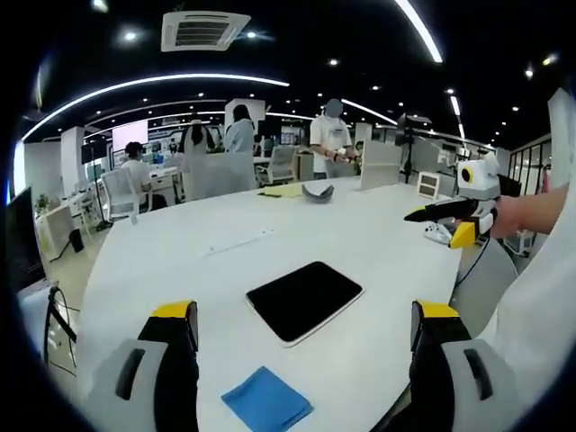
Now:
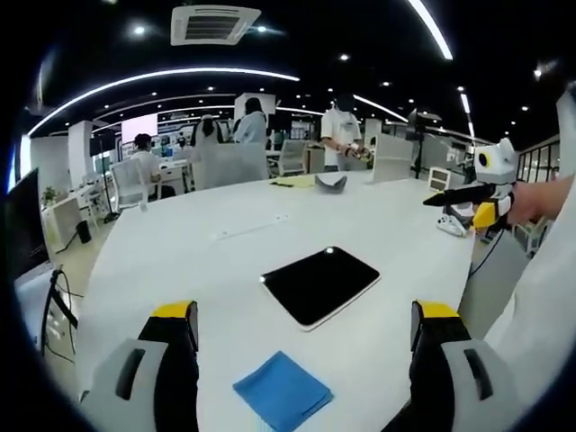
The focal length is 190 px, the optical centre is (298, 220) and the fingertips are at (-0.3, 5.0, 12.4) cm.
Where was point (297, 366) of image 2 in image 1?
[279, 380]
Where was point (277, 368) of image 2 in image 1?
[260, 382]
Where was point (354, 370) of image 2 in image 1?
[333, 384]
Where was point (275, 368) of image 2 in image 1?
[259, 382]
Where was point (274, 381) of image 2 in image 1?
[258, 394]
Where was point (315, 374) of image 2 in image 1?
[296, 388]
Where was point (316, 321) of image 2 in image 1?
[298, 337]
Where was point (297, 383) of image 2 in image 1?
[279, 396]
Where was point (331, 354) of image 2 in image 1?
[312, 369]
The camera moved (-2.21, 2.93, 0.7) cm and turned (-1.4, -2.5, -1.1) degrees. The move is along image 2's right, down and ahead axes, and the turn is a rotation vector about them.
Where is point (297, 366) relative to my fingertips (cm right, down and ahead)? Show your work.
Same point in image 1: (279, 380)
Lens distortion: too large to triangulate
Estimated depth ~ 20.6 cm
Right of the camera ~ -0.2 cm
Down from the camera ~ 20.3 cm
Offset = (right, down, depth) - fingertips = (-0.2, 20.3, 20.6) - (-0.3, 5.0, 12.4) = (0.1, 15.3, 8.2) cm
Between the fingers? no
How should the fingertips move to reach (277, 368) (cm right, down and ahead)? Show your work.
Same point in image 1: (260, 382)
Lens distortion: too large to triangulate
Estimated depth ~ 19.9 cm
Right of the camera ~ -2.9 cm
Down from the camera ~ 20.2 cm
Offset = (right, down, depth) - fingertips = (-2.9, 20.2, 19.9) - (-0.3, 5.0, 12.4) = (-2.6, 15.2, 7.5) cm
Between the fingers? no
